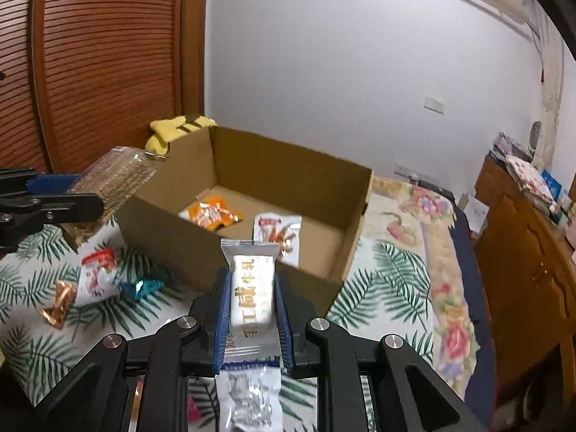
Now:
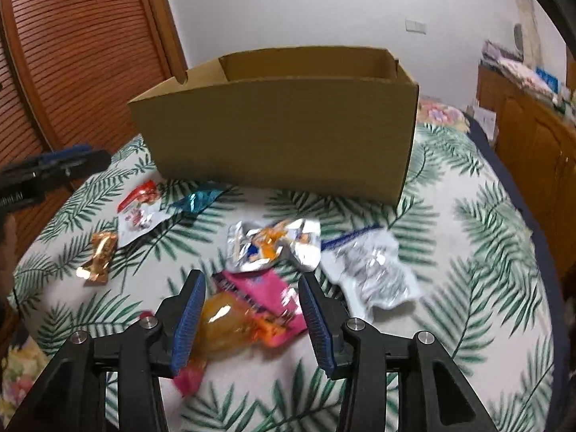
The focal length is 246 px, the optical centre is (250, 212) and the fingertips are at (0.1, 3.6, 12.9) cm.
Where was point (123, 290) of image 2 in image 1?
[73, 341]
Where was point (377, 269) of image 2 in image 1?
[251, 403]
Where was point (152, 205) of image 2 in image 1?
[108, 273]
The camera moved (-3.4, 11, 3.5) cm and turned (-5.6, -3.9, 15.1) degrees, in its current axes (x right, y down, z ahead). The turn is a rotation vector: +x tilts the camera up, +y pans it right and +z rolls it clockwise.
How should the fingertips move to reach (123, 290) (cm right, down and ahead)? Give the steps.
Match in image 1: (73, 341)
Lens distortion: too large to triangulate
Depth by eye ~ 20.5 cm
Right of the camera ~ -12.3 cm
Down from the camera ~ 7.5 cm
From the fingertips = (right, down, depth) - fingertips = (-12.3, 7.5, 20.5) - (0.1, 3.6, 12.9) = (-12.4, 3.9, 7.6) cm
Is that point where the fingertips would close? no
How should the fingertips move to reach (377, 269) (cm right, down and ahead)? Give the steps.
Match in image 1: (251, 403)
Lens distortion: too large to triangulate
Depth by eye ~ 15.6 cm
Right of the camera ~ 9.1 cm
Down from the camera ~ 4.1 cm
From the fingertips = (right, down, depth) - fingertips = (9.1, 4.1, 15.6) - (0.1, 3.6, 12.9) = (9.0, 0.5, 2.7) cm
Is that point where the fingertips would close? no
